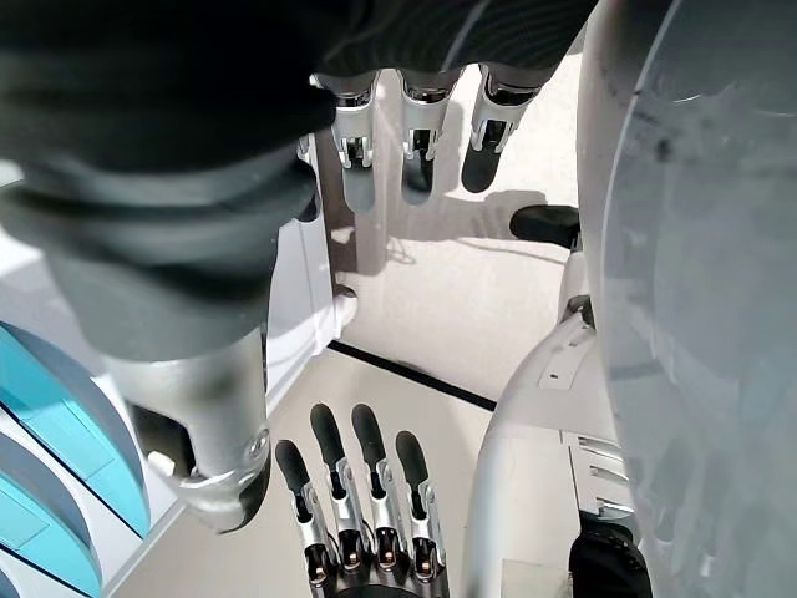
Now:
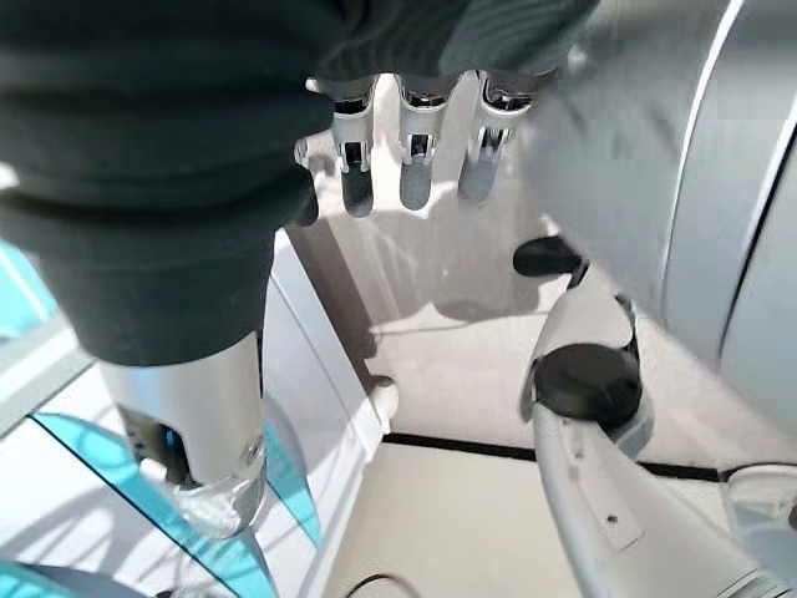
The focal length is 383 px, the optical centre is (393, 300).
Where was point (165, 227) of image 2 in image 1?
on the gripper
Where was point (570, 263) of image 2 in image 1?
[562, 236]
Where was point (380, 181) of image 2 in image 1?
hidden
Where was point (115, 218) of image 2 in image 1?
on the gripper
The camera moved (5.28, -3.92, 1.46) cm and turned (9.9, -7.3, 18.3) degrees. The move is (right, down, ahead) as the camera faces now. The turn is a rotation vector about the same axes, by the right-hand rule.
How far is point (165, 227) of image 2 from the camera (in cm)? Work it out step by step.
Same point in image 1: it moves with the camera, so can't triangulate
Depth ≈ 4.9 cm
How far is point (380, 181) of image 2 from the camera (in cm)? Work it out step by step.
Same point in image 1: hidden, so can't triangulate
Depth ≈ 67.9 cm
